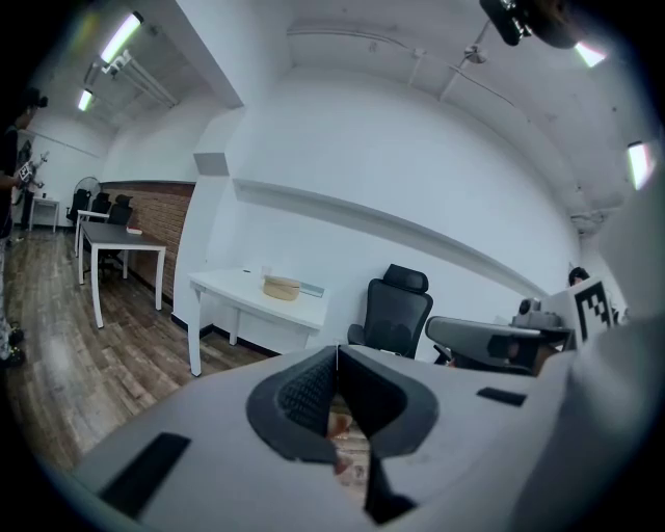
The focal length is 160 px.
measured depth of the spot at pixel [314, 197] ... 1.207 metres
sensor-to-spot at pixel [238, 150] distance ... 1.029 metres
sensor-to-spot at pixel [321, 142] distance ... 1.076 metres
estimated depth of the spot at pixel [342, 208] ... 1.252 metres
measured depth of the spot at pixel [221, 182] ... 1.079 metres
the spot at pixel [388, 344] depth (from camera) ... 1.054 metres
